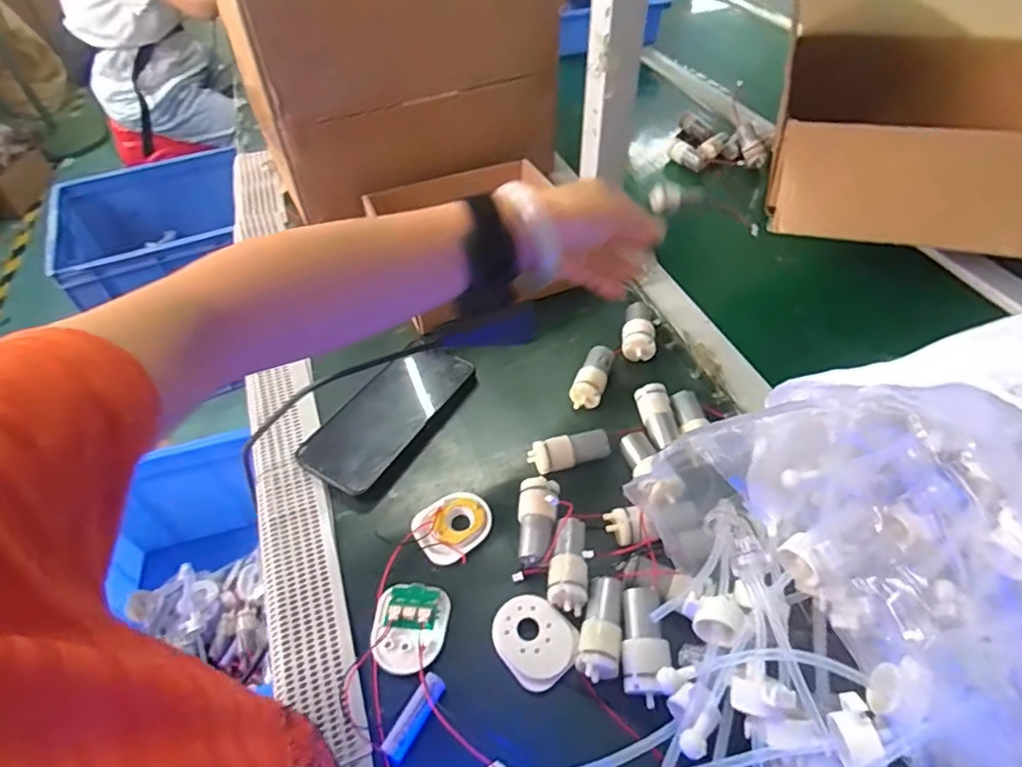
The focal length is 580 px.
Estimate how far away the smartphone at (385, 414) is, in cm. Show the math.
Edge pixels: (445, 351), (325, 482)
Real span across the line of sight ~ 15.6 cm
Span in the image = sqrt((445 - 325)**2 + (482 - 351)**2) = 178 px
Depth = focal length * real span / span in the image = 580 * 15.6 / 178 = 50.8 cm
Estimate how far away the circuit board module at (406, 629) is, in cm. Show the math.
Edge pixels: (411, 583), (411, 675)
Real span across the line of sight ~ 6.2 cm
Span in the image = 675 - 583 = 92 px
Depth = focal length * real span / span in the image = 580 * 6.2 / 92 = 39.1 cm
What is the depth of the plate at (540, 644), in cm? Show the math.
Edge pixels: (499, 608), (564, 674)
Real span across the line of sight ~ 6.2 cm
Span in the image = sqrt((564 - 499)**2 + (674 - 608)**2) = 93 px
Depth = focal length * real span / span in the image = 580 * 6.2 / 93 = 38.7 cm
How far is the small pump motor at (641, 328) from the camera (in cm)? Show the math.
Edge pixels: (636, 301), (639, 362)
Real span across the line of sight ~ 6.0 cm
Span in the image = sqrt((639 - 636)**2 + (362 - 301)**2) = 61 px
Depth = focal length * real span / span in the image = 580 * 6.0 / 61 = 57.0 cm
